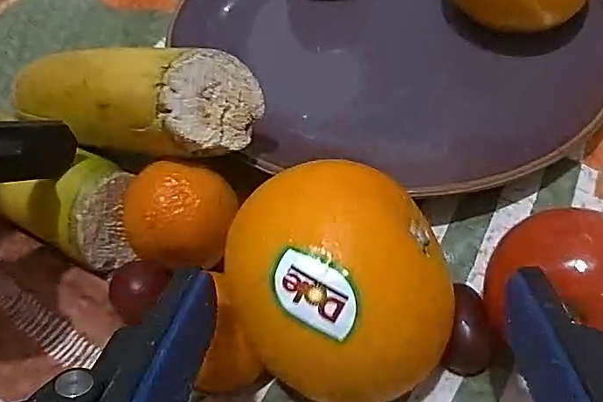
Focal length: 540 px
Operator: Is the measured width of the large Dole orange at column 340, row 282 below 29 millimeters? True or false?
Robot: False.
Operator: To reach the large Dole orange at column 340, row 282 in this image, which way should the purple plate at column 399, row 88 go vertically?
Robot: down
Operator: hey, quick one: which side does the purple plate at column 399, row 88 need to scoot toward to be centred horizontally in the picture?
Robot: left
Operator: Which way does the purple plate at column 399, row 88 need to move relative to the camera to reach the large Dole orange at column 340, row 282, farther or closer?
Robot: closer
